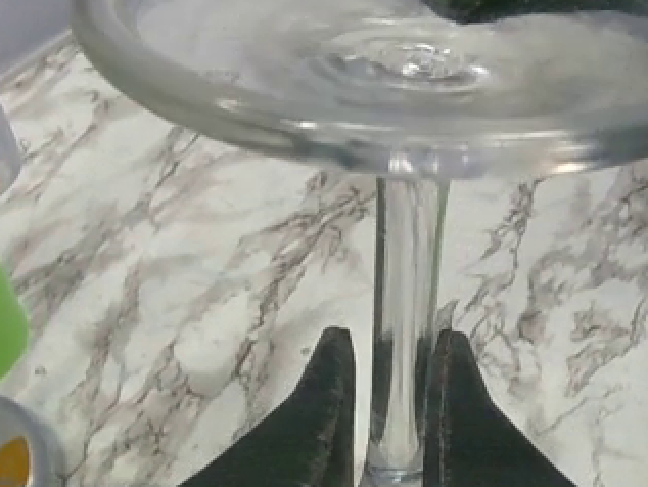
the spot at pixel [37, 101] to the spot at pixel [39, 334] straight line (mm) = 286
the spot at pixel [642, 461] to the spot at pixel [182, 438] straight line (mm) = 259
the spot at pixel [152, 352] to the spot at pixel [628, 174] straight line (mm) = 358
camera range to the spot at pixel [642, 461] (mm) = 414
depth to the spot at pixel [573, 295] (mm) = 502
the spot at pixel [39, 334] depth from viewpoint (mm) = 552
